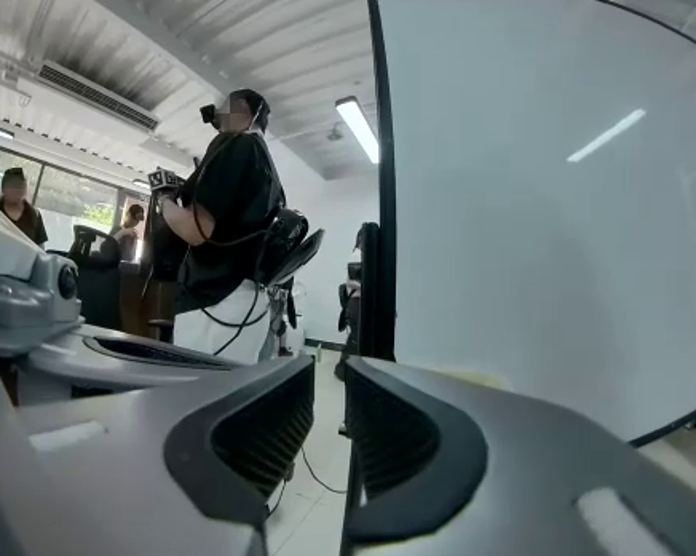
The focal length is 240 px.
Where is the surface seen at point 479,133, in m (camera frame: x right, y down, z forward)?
(0.182, -0.187, 0.268)

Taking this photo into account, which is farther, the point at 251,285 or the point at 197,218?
the point at 251,285

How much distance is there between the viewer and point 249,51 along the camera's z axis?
1.376 metres

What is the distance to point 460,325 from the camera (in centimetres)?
27.0

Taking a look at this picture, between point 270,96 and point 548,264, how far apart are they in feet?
8.915

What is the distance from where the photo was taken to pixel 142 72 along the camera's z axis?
128.7cm

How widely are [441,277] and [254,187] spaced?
0.570m

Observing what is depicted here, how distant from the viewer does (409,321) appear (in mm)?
281

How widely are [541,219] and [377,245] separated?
0.693 feet

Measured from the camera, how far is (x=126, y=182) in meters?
3.188

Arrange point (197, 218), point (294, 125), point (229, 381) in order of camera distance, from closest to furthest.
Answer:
point (229, 381)
point (197, 218)
point (294, 125)

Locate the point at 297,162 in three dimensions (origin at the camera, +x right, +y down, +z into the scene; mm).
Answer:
(-694, -1606, 3045)

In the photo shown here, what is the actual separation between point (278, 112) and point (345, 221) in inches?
68.36

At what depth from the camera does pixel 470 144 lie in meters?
0.270

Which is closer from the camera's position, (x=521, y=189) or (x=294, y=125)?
(x=521, y=189)

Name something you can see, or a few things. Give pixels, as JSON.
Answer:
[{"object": "whiteboard", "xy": [572, 189]}]

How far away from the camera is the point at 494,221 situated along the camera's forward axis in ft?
0.868

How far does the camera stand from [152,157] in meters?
2.789
